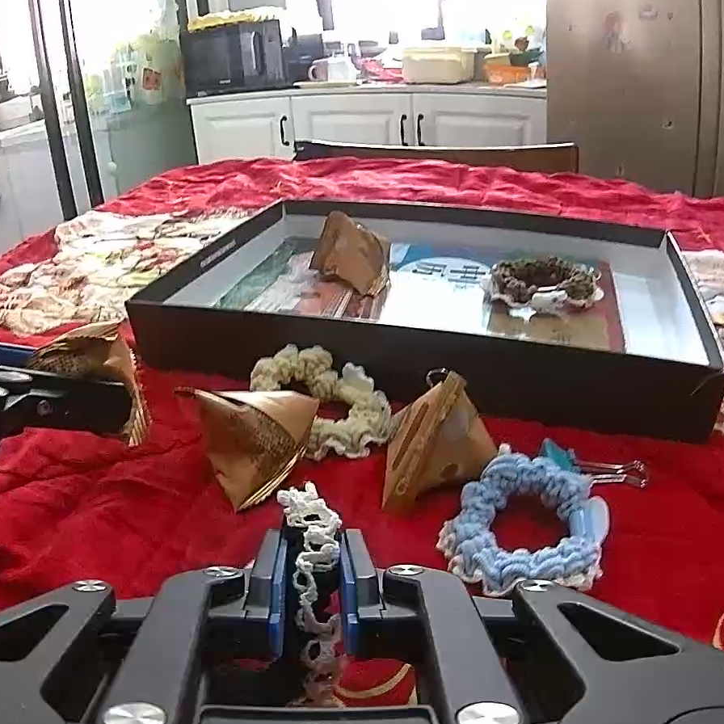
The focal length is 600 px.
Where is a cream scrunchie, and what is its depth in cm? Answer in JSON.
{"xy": [351, 437], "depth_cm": 26.7}
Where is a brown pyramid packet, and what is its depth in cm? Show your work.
Location: (440, 440)
Endpoints: (387, 461), (479, 417)
Size in the image = √((479 - 387)² + (461 - 417)²) = 102 px
Real size ≈ 4.1 cm
Depth = focal length · real size / size in the image = 600 · 4.1 / 102 = 24.1 cm
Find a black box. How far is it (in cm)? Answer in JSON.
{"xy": [661, 386], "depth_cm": 23.8}
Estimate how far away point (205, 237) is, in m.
0.564
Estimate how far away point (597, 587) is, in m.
0.186
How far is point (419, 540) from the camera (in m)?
0.220
